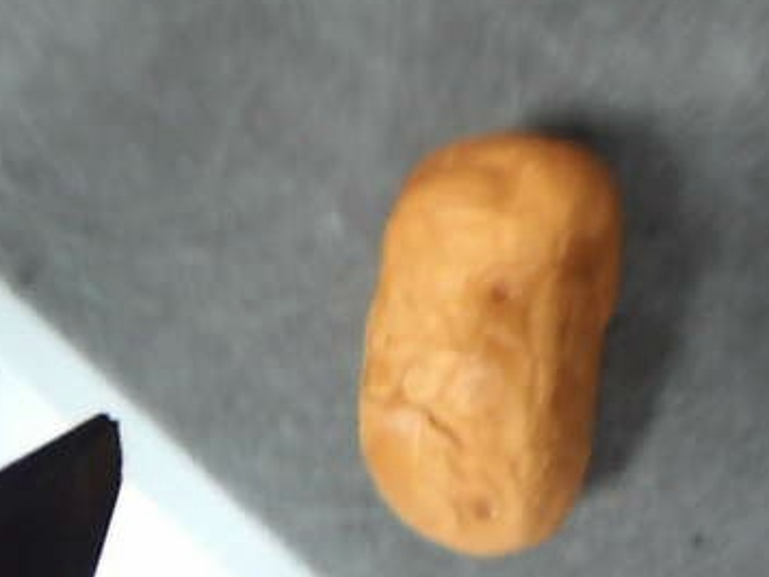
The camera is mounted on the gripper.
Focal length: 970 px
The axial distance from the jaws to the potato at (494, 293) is 6.9 centimetres.
